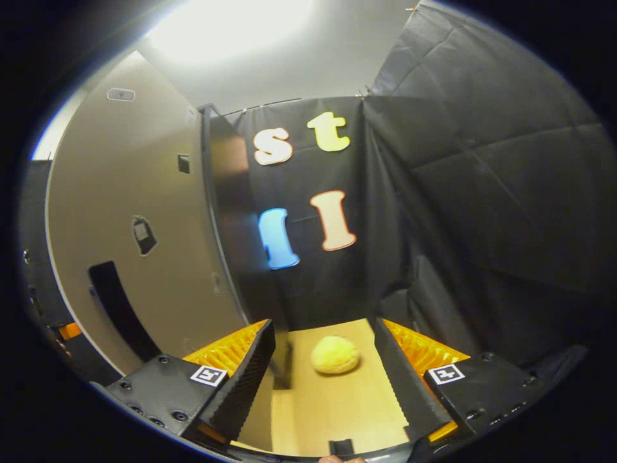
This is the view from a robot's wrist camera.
viewer distance to pixel x=272, y=157 (metres) = 0.95
3D dist pixel x=384, y=378 to pixel x=286, y=177 (metres) = 1.01
camera depth of pixel x=368, y=247 (metres) = 1.02
distance from camera to pixel x=384, y=378 (metres) = 0.45
